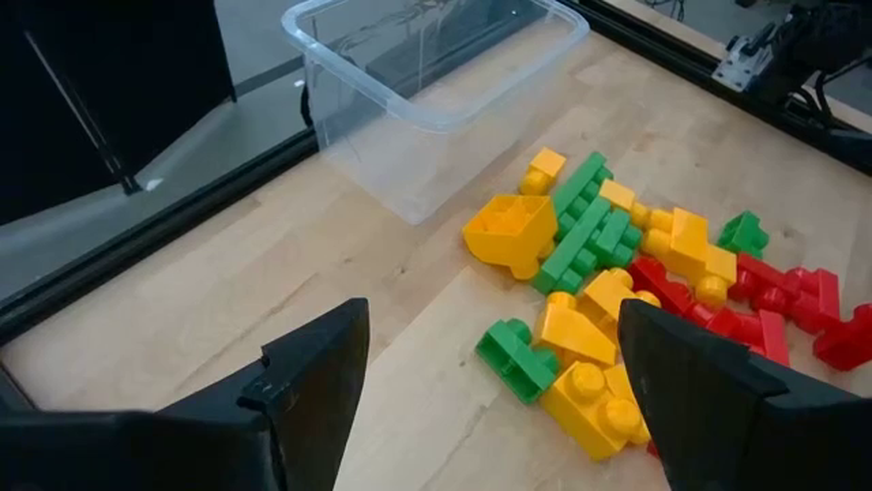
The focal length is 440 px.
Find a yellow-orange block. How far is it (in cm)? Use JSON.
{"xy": [510, 231], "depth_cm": 39.6}
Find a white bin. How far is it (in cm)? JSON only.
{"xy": [431, 70], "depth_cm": 56.2}
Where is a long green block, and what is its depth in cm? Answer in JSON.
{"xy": [570, 246], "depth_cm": 41.8}
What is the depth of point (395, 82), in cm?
51.8
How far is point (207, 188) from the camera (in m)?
0.417
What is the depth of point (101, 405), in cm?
31.1
